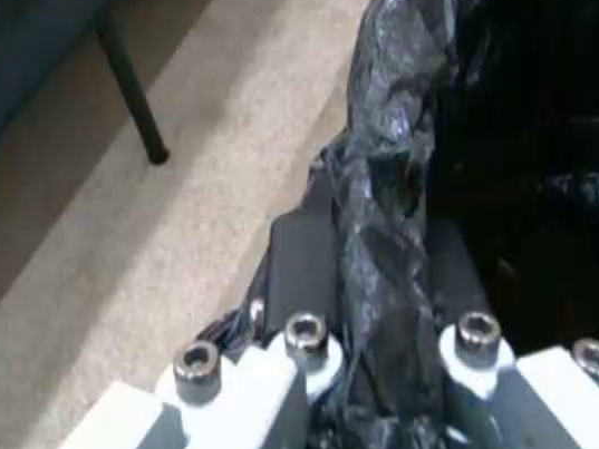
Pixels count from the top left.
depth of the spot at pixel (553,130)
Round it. The depth is 19 cm.
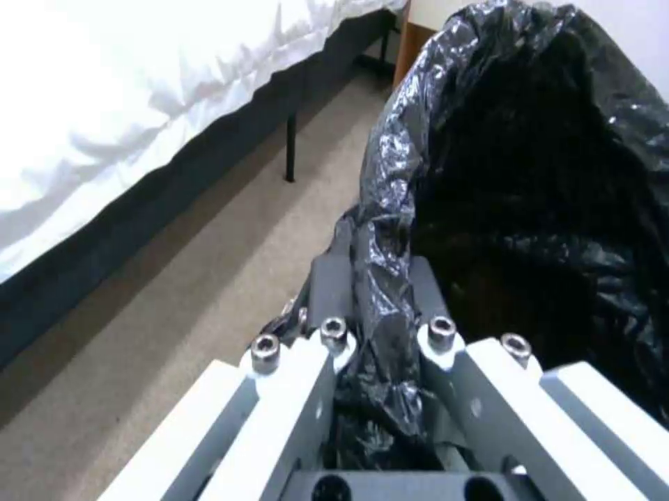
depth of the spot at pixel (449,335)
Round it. The depth is 9 cm.
